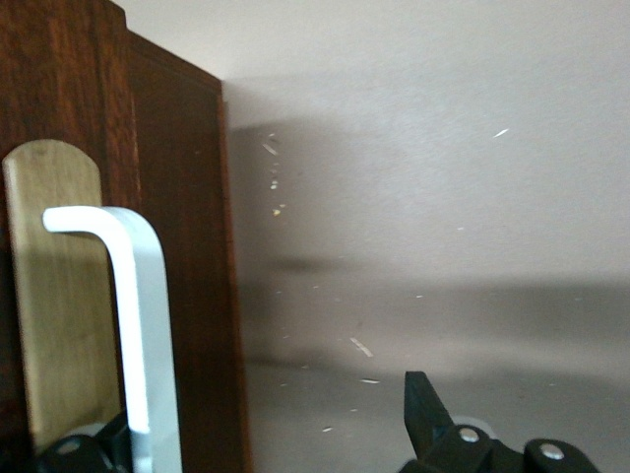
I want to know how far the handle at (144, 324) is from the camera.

0.11 meters

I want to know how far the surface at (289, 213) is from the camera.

0.25 meters

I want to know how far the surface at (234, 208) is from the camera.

0.27 meters

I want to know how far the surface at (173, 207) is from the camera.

0.21 meters

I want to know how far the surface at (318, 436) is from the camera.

0.26 meters

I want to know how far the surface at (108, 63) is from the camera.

0.14 meters

